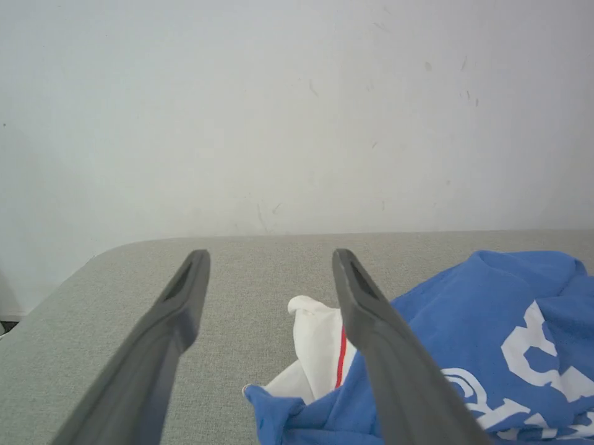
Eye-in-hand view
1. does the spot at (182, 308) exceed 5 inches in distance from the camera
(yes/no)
no
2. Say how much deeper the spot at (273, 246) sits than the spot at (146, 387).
The additional distance from the camera to the spot at (273, 246), beyond the spot at (146, 387), is 16.3 inches.
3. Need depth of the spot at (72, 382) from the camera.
The spot at (72, 382) has a depth from the camera of 10.4 inches.
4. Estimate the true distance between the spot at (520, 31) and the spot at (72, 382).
The straight-line distance between the spot at (520, 31) and the spot at (72, 382) is 31.3 inches.
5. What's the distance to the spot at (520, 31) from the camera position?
The camera's distance to the spot at (520, 31) comes out to 20.4 inches.
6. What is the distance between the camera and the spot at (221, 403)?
From the look of it, the spot at (221, 403) is 9.4 inches from the camera.
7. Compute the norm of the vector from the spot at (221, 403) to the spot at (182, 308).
The estimated distance from the spot at (182, 308) to the spot at (221, 403) is 8.1 inches.
